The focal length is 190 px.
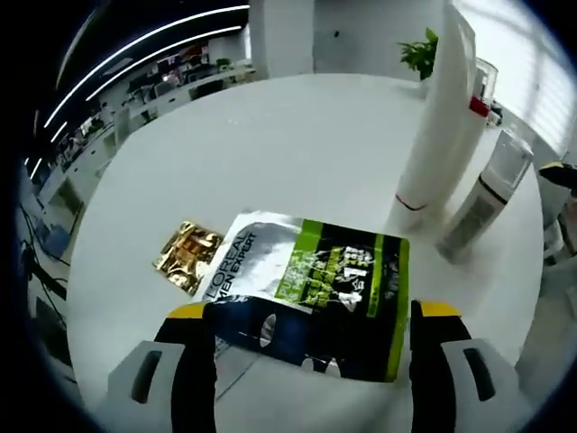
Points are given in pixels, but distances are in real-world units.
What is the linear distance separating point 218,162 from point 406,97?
2.280 ft

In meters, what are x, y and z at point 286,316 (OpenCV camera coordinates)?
(-0.014, 0.063, 0.117)

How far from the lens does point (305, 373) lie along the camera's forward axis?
0.309 ft

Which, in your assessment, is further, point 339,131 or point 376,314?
point 339,131

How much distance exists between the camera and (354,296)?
0.407ft

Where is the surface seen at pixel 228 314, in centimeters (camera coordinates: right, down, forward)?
(-5.7, 6.6, 11.8)

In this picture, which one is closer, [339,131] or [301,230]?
[301,230]

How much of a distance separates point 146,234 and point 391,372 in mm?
274

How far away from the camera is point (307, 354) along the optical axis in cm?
10.1

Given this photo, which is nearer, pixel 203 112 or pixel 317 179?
pixel 317 179

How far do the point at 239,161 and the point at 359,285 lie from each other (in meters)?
0.214

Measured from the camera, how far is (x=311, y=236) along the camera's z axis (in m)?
0.159

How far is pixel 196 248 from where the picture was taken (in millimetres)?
156

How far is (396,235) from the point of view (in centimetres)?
15.8

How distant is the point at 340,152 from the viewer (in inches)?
9.69

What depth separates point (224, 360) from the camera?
97mm

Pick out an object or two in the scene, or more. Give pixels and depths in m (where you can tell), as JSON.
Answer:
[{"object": "grey bottle", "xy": [487, 203]}, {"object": "red-collared pump bottle", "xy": [480, 90]}, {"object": "tall white tube", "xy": [442, 117], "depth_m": 0.077}, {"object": "clear sachet", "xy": [236, 359]}, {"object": "gold sachet", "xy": [186, 255], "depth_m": 0.150}, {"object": "white round table", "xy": [270, 154], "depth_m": 0.247}]

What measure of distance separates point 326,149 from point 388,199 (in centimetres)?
11.6
